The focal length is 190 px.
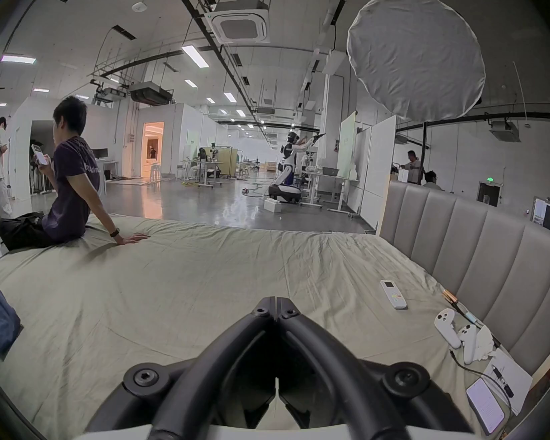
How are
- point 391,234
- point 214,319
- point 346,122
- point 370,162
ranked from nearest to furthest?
point 214,319
point 391,234
point 370,162
point 346,122

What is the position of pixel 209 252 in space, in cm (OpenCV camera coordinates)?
(-25.6, 12.6, 70.7)

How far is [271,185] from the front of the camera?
414.2 centimetres

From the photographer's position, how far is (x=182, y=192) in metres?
4.400

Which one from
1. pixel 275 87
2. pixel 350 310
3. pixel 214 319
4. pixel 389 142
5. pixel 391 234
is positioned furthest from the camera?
pixel 275 87

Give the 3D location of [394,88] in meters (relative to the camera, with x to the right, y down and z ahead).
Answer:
(0.715, -0.789, 0.809)

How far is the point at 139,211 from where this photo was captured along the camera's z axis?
9.162 feet

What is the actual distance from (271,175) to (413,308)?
6999 millimetres

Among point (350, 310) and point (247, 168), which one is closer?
point (350, 310)

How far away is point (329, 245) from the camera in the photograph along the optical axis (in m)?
0.880

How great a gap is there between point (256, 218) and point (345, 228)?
139.4 centimetres

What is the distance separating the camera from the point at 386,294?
51.1 cm

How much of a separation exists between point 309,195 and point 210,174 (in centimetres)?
383.6

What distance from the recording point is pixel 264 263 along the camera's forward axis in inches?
26.47

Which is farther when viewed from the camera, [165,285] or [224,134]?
[224,134]

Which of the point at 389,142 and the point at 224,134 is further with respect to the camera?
the point at 224,134

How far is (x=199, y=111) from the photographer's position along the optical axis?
665.6 cm

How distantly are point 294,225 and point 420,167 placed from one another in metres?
1.880

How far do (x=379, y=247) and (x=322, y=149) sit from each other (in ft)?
17.469

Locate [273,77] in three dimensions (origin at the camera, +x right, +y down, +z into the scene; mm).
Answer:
(-73, -5523, 6016)

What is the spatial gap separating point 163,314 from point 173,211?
3019 mm

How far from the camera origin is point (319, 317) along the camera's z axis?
0.428 meters

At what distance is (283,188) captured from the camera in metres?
4.030
